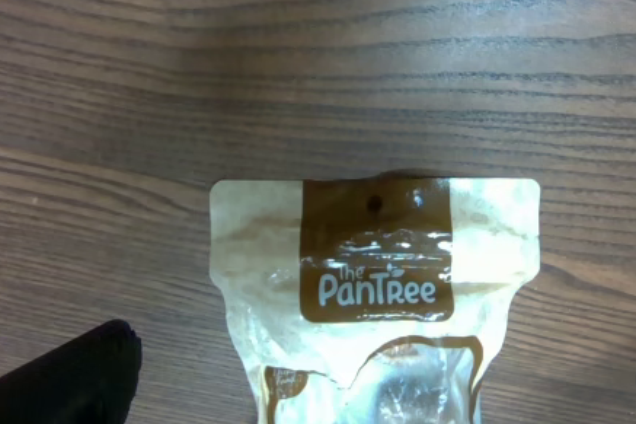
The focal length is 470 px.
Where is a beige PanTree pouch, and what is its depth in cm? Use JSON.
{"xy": [371, 268], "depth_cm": 21.5}
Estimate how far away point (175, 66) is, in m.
0.21
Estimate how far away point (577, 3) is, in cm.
20.2
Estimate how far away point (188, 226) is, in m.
0.23
